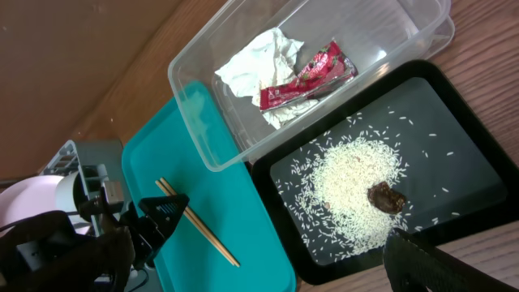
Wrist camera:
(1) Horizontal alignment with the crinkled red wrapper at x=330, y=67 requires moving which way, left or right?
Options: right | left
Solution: right
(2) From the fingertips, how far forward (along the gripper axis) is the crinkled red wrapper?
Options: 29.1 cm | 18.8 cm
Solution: 29.1 cm
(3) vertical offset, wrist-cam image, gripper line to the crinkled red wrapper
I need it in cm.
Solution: Up by 1.9 cm.
